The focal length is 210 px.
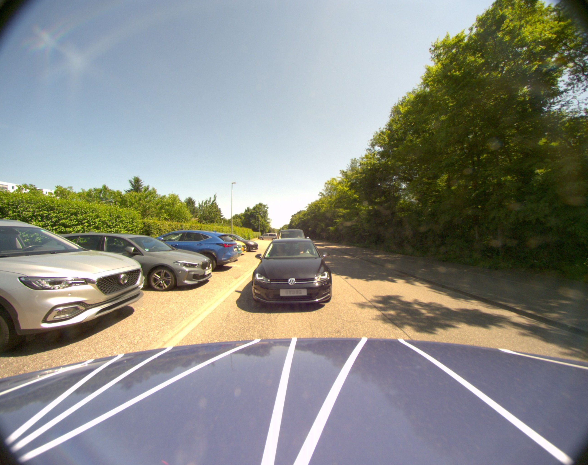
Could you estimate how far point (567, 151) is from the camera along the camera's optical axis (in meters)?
7.91

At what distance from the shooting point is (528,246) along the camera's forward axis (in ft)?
28.7

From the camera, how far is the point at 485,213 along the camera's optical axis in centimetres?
978

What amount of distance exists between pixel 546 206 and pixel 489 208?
2360 mm

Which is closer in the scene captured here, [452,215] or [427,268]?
[427,268]

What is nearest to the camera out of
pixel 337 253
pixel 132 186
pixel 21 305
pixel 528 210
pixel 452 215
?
pixel 21 305

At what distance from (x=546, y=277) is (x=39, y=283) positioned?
1357 cm

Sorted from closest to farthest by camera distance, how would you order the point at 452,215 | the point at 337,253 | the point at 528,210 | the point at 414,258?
the point at 528,210
the point at 452,215
the point at 414,258
the point at 337,253

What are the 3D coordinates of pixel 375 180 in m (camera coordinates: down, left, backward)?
(-5.60, -8.84, -22.54)

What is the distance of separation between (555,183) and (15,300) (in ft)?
38.4

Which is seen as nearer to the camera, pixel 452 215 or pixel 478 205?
pixel 478 205

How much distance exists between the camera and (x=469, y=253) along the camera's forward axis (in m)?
12.6

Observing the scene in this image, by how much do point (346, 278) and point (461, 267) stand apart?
720 centimetres

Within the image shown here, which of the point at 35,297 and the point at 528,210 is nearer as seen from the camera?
the point at 35,297

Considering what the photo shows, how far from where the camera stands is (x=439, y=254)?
14747 millimetres

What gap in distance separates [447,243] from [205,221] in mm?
25904

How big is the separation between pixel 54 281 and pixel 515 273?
13752mm

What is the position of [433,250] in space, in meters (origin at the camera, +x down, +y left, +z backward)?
(1.26, -9.84, -14.52)

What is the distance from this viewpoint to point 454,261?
38.1 feet

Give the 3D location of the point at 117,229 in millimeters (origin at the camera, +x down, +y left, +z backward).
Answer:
(-122, 8339, -9843)

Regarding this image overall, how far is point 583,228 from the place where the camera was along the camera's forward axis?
18.9 feet

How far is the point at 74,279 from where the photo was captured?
9.47 ft

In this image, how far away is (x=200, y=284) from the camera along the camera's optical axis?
19.4 ft
